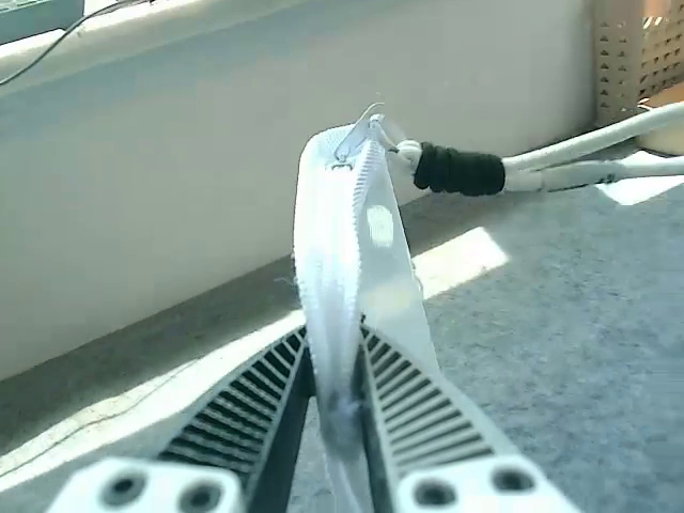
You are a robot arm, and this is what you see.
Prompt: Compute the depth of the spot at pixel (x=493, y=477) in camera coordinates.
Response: Roughly 73mm.

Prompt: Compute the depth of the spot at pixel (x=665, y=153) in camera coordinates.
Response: Roughly 530mm.

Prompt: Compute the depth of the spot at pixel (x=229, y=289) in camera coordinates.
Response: Roughly 527mm.

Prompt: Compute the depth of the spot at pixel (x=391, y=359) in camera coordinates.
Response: Roughly 113mm.

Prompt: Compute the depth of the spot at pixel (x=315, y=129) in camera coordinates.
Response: Roughly 507mm.

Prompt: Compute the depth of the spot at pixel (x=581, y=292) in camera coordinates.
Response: Roughly 389mm.

